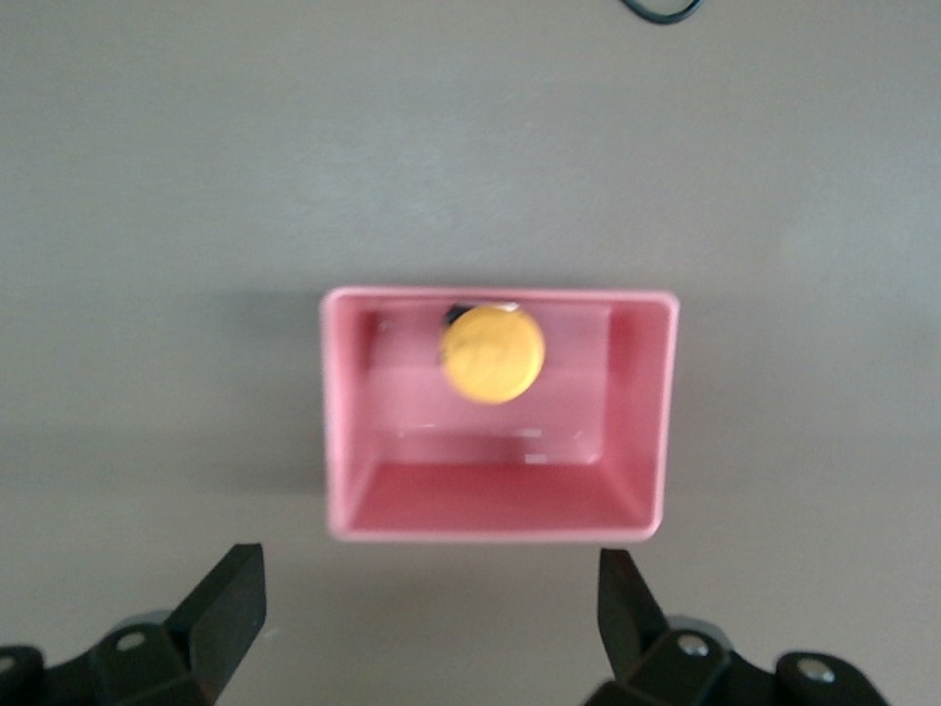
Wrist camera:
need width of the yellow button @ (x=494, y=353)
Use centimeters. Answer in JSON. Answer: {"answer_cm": 4.1}
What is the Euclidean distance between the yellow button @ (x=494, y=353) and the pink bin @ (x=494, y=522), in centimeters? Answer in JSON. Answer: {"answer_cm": 8.5}
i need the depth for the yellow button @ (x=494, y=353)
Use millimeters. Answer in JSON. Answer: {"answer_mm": 224}
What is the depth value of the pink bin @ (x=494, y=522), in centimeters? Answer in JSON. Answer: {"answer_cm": 25.9}
